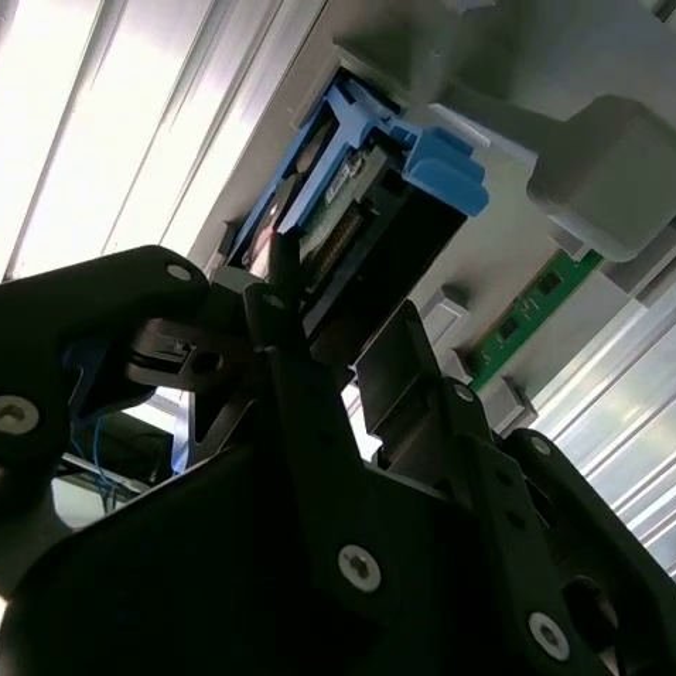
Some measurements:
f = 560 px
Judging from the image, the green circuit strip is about 7.5 centimeters long.
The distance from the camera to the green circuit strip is 26.5 centimeters.
